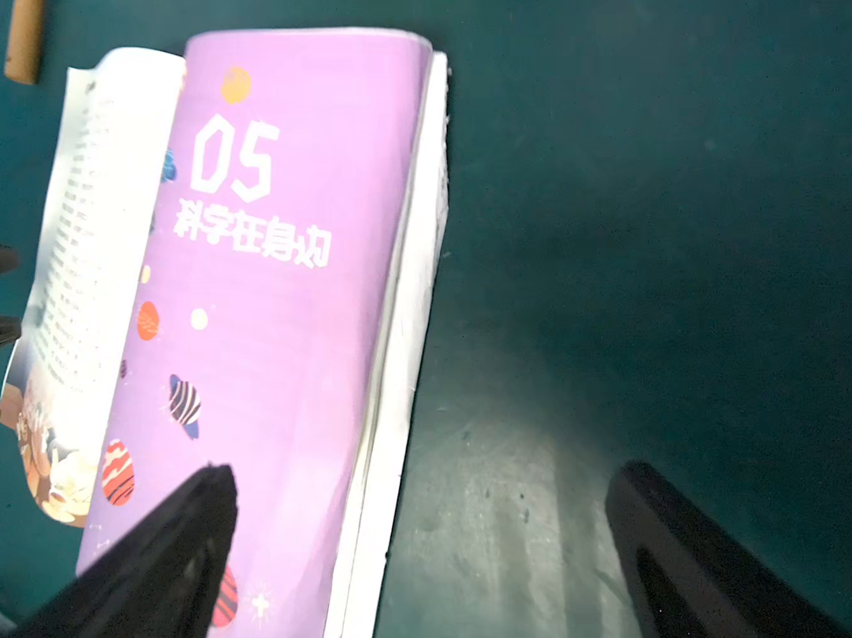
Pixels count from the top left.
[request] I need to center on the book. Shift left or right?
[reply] left
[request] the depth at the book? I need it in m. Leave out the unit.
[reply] 0.189
